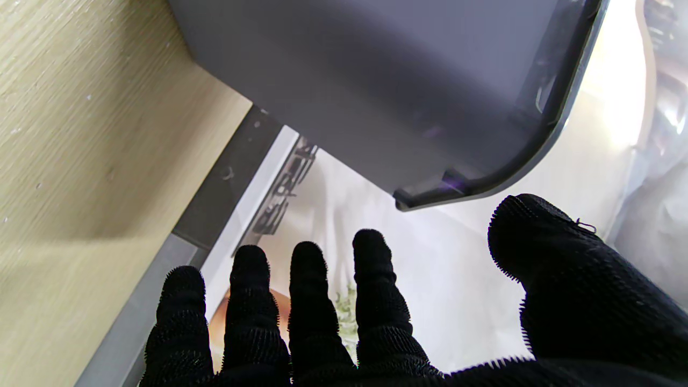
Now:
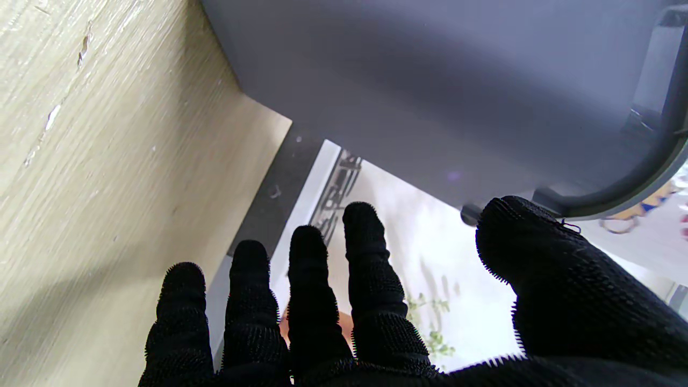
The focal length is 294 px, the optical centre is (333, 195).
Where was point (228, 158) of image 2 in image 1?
[176, 128]
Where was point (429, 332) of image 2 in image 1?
hidden
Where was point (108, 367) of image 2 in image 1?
[23, 329]
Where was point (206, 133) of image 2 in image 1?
[151, 95]
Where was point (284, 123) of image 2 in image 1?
[243, 106]
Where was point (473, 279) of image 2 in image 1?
[411, 271]
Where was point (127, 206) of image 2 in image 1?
[54, 153]
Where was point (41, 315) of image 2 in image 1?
out of view
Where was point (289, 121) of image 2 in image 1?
[249, 103]
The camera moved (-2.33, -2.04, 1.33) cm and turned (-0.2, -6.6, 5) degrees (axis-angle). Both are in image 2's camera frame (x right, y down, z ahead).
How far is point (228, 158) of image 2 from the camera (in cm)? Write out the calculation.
Match in image 1: (176, 128)
Lens distortion: small
Without the rotation = (176, 128) rotated by (0.2, 6.6, -5) degrees = (212, 142)
Shift in x = 212 − 228 = -16 px
Pixels from centre = 212 − 333 = -121 px
Depth = (focal length × move right − pixels from centre × move ahead) / shift = (294 × (-2.33) − (-121) × 1.33) / (-16) = (-685.02 − (-160.93)) / (-16) = -524.09 / (-16) = 32.8 cm
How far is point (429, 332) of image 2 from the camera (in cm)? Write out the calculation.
Match in image 1: hidden, so can't triangulate
Depth by eye ≈ 43.9 cm
